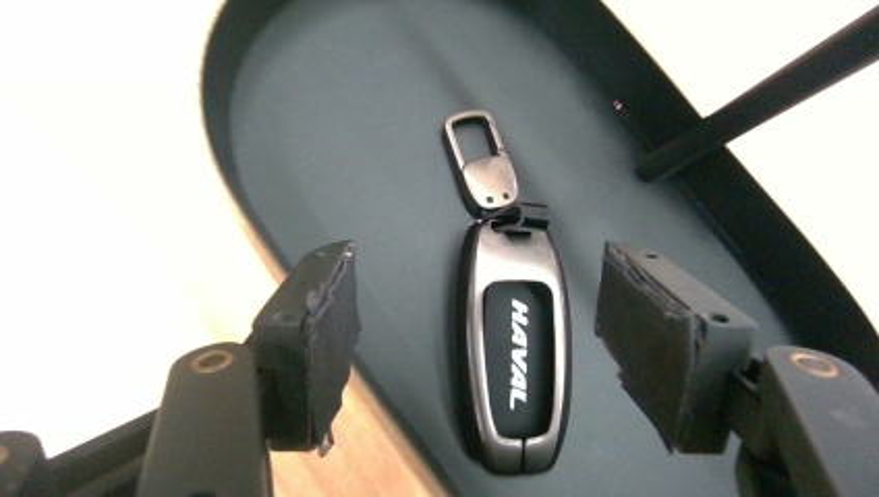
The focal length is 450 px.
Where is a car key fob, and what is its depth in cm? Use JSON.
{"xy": [515, 328], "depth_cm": 15.7}
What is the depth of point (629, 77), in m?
0.184
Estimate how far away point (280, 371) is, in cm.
6.9
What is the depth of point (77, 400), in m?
0.147
